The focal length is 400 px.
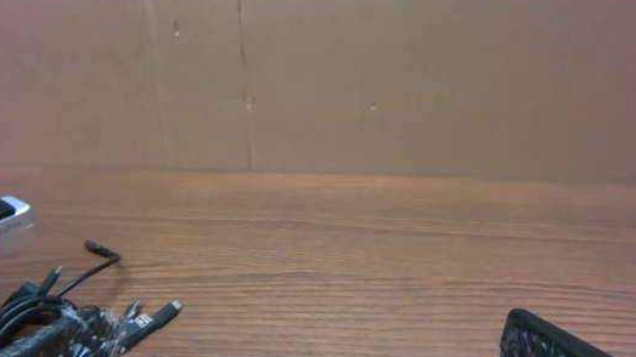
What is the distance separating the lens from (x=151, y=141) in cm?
65.2

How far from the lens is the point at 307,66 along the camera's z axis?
0.579m

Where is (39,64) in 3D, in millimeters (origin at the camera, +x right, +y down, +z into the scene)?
(-444, -181, 619)

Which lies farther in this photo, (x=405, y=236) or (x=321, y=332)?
(x=405, y=236)

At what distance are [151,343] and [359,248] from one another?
0.230 m

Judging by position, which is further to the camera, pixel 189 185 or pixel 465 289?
pixel 189 185

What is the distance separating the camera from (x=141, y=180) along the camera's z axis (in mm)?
626

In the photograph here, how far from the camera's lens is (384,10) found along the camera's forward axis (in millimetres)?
538

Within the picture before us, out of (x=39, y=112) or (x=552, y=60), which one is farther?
(x=39, y=112)

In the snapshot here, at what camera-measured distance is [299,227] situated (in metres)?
0.490

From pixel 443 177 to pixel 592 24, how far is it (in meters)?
0.277

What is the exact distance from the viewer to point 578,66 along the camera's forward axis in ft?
1.772

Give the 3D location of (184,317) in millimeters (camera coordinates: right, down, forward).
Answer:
(-120, 125, 350)

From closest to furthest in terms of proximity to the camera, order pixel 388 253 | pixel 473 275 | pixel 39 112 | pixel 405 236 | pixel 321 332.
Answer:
pixel 321 332, pixel 473 275, pixel 388 253, pixel 405 236, pixel 39 112

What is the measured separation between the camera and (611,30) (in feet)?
1.703

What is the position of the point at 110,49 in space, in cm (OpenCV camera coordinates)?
(-31.8, -19.8, 59.8)

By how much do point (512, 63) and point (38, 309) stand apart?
0.601 metres

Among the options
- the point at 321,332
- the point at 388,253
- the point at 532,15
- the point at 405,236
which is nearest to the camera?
the point at 321,332

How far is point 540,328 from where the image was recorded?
81 millimetres

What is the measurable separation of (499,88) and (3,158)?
0.840 meters

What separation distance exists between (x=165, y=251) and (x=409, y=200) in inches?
12.66

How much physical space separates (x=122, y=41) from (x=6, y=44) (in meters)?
0.195

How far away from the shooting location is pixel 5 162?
699 mm
